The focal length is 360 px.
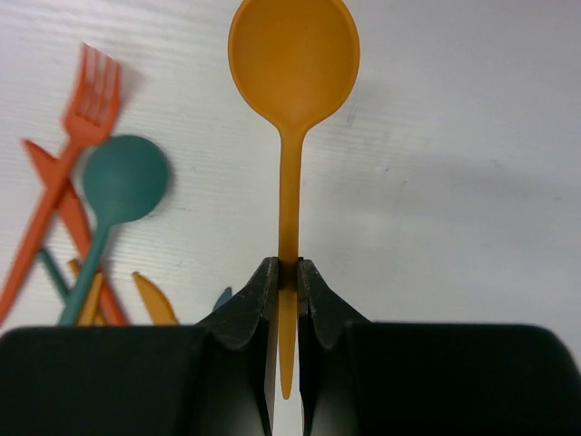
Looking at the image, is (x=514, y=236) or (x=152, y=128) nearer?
(x=152, y=128)

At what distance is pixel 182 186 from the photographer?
192mm

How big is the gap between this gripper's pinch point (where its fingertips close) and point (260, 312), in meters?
0.060

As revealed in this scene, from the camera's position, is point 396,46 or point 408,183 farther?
point 408,183

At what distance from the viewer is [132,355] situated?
3.2 cm

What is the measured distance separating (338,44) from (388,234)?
0.411ft

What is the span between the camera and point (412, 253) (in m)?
0.213

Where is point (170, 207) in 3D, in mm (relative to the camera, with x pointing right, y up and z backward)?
(-64, 5, -195)

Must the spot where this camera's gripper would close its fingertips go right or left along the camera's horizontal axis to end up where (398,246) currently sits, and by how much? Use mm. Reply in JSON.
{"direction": "right", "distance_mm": 66}

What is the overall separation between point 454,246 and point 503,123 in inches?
2.92

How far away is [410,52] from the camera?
180mm

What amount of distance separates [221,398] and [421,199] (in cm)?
17.8

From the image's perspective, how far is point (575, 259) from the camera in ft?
0.726

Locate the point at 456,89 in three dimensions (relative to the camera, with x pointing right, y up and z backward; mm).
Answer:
(89, 67, -187)

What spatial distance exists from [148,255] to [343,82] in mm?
146

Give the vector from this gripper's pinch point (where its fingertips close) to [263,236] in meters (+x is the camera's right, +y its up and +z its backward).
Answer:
(-0.013, 0.009, -0.055)

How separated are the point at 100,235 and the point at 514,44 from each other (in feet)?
0.779

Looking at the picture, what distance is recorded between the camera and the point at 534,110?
0.193 meters

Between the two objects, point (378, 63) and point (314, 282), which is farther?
point (378, 63)

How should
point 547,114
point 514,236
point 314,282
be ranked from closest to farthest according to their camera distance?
point 314,282 → point 547,114 → point 514,236

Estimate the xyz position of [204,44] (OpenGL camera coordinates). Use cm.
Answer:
(-4.0, 8.4, -17.3)

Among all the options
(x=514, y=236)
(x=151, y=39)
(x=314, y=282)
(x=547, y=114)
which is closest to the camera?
(x=314, y=282)

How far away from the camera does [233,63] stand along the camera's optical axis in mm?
111

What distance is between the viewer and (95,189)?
18.0cm

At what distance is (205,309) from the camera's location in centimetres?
21.5

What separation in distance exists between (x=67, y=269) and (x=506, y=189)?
0.840 ft

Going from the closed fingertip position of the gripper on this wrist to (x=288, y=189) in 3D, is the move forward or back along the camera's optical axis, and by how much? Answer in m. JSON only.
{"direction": "back", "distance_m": 0.021}
